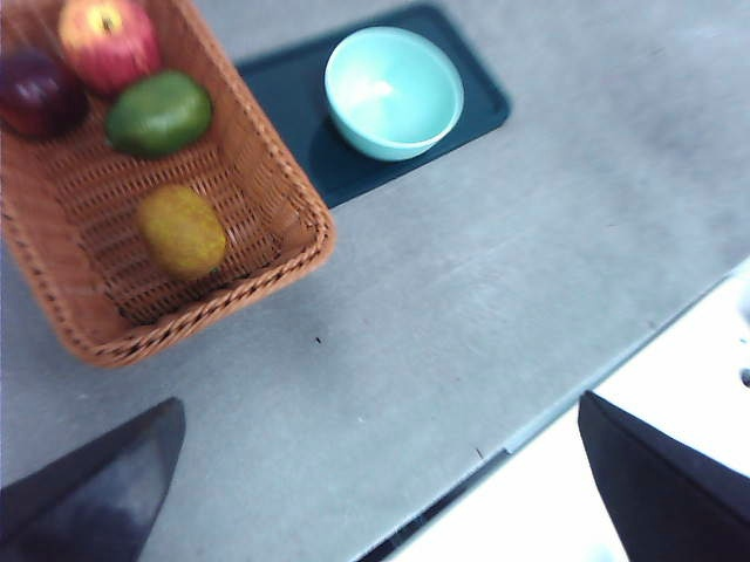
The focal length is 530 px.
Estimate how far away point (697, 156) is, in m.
0.61
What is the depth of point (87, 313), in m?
0.36
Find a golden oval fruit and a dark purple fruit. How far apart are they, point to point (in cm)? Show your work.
Golden oval fruit: pixel (182, 231), depth ≈ 37.7 cm
Dark purple fruit: pixel (38, 91), depth ≈ 38.4 cm
Difference across the image ≈ 14.7 cm
Depth difference = 38.4 − 37.7 = 0.7 cm
Total distance = √(difference across the image² + depth difference²) = √(14.7² + 0.7²) = 14.7 cm
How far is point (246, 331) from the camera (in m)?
0.42
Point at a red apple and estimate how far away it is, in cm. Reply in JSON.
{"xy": [108, 41], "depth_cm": 39.3}
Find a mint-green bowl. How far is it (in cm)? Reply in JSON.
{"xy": [393, 91], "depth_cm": 52.2}
